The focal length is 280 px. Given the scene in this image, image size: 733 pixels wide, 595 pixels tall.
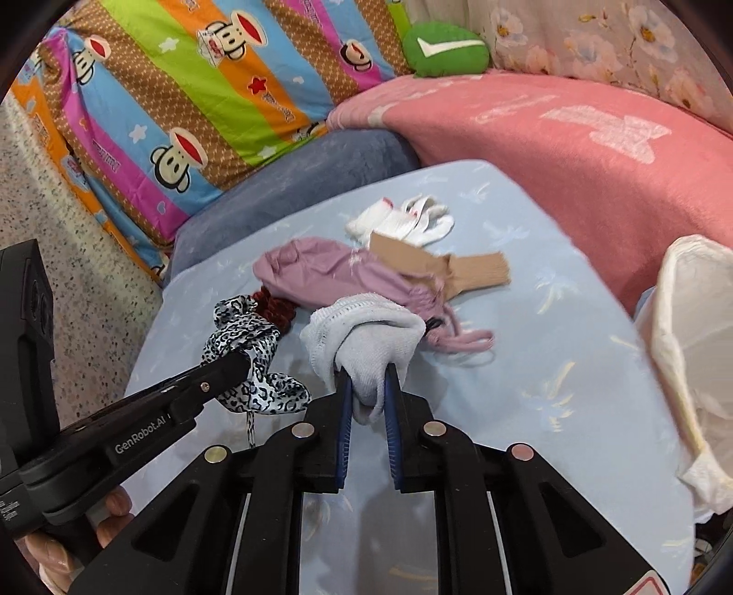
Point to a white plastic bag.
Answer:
(687, 348)

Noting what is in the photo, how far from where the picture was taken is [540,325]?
18.4 centimetres

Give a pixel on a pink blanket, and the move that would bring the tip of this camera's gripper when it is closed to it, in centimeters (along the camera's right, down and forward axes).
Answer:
[550,133], offset (26.0, -28.8, 15.8)

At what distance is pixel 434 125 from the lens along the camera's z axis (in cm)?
48.9

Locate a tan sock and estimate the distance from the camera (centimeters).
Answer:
(458,270), 21.9 centimeters

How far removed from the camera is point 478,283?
21.3cm

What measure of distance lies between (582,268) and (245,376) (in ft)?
0.900

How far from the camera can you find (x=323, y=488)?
0.065 meters

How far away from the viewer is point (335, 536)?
0.456 feet

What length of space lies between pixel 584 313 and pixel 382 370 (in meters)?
0.173

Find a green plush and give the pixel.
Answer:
(447, 51)

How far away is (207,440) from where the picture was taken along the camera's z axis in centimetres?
22.3

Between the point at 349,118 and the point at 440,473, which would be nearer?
the point at 440,473

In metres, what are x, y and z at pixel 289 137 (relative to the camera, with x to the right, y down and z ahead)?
(-0.283, -0.613, 0.863)

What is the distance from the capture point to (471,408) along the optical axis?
0.167 meters

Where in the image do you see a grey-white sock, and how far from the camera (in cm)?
[367, 339], 12.4 cm

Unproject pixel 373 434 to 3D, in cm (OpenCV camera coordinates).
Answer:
(0.3, 8.6, 18.0)

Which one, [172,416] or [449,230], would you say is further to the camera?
[449,230]

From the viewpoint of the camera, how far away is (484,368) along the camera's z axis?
0.181 meters

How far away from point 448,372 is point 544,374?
0.069 m

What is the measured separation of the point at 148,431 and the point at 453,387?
17.6 cm

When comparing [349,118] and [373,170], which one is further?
[349,118]

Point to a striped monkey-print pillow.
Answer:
(183,92)
